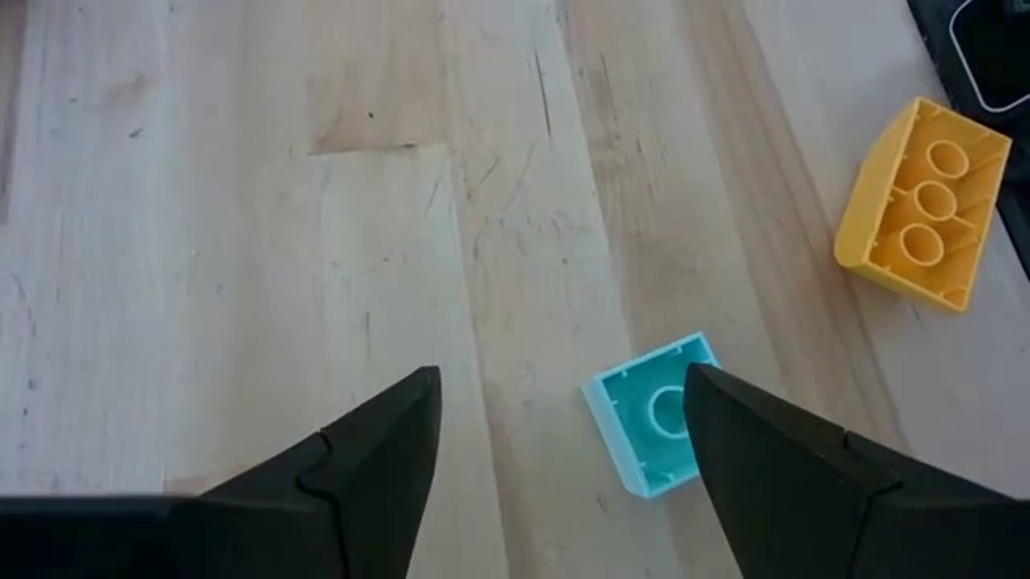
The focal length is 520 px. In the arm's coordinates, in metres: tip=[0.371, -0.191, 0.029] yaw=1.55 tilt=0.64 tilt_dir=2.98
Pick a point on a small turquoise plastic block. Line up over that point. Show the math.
Small turquoise plastic block: at (634, 394)
Where the gripper would land: (540, 402)
Error right in the picture ≈ 0.022 m
Error up in the picture ≈ 0.000 m
Picture right, in the arm's axes = (cos(yaw), sin(yaw)) = (cos(1.55), sin(1.55)) = (0.021, 1.000)
Picture up, in the arm's axes = (-sin(yaw), cos(yaw)) = (-1.000, 0.021)
Move = error right × picture right + error up × picture up = 0.022 × (0.021, 1.000) + 0.000 × (-1.000, 0.021) = (0.000, 0.022) m
New position = tip + move = (0.371, -0.191) + (0.000, 0.022) = (0.371, -0.169) m
Length of the move = √(0.000² + 0.022²) = 0.022 m
Lined up already (within 0.02 m)? 0.022 ≥ 0.02, so no
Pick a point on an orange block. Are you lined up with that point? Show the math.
Orange block: at (924, 193)
Where the gripper would land: (540, 402)
Error right in the picture ≈ 0.117 m
Error up in the picture ≈ 0.061 m
Picture right, in the arm's axes = (cos(yaw), sin(yaw)) = (cos(1.55), sin(1.55)) = (0.021, 1.000)
Picture up, in the arm's axes = (-sin(yaw), cos(yaw)) = (-1.000, 0.021)
Move = error right × picture right + error up × picture up = 0.117 × (0.021, 1.000) + 0.061 × (-1.000, 0.021) = (-0.059, 0.118) m
New position = tip + move = (0.371, -0.191) + (-0.059, 0.118) = (0.312, -0.073) m
Length of the move = √((-0.059)² + 0.118²) = 0.132 m
Lined up (within 0.02 m)? 0.132 ≥ 0.02, so no
